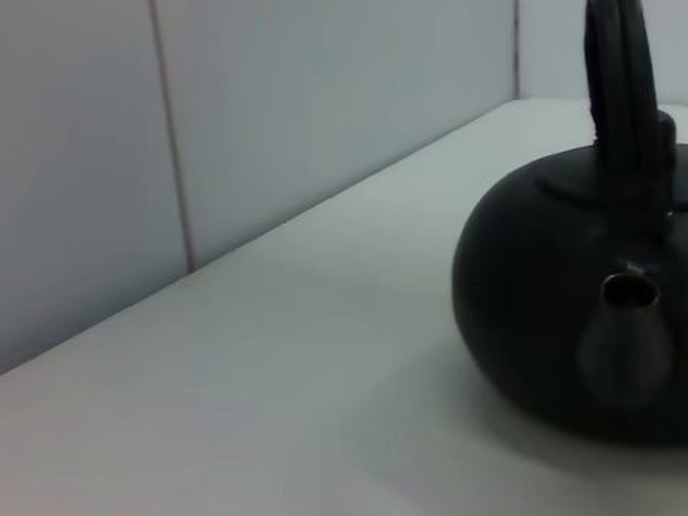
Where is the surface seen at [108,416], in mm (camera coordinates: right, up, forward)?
(-94, -63, 379)

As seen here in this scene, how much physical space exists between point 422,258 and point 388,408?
0.148m

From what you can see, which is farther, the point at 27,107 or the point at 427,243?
the point at 427,243

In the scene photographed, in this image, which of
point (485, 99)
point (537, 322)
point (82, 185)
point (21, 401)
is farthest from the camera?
point (485, 99)

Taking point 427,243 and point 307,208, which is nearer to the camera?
point 427,243

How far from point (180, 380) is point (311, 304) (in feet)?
0.283

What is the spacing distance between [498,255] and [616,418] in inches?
2.58

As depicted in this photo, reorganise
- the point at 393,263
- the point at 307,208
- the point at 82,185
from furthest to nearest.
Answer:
1. the point at 307,208
2. the point at 393,263
3. the point at 82,185

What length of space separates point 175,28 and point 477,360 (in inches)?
9.19

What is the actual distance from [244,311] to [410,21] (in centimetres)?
28.0

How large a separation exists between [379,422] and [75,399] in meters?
0.129

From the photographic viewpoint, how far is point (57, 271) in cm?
44.0

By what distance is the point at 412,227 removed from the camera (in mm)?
545

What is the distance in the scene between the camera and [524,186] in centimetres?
34.2

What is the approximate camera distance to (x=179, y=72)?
18.84 inches

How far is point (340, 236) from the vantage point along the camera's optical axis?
0.540 metres

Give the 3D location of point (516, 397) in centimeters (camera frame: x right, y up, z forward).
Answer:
(6.1, -5.0, 34.1)

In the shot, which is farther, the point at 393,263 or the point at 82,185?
the point at 393,263

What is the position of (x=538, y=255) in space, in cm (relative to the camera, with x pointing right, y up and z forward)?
(6.4, 0.1, 31.5)

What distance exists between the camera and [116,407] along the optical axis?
386 millimetres

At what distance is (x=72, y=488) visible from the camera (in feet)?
1.104

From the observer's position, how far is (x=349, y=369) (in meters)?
0.399

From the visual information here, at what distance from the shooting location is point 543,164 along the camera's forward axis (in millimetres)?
353
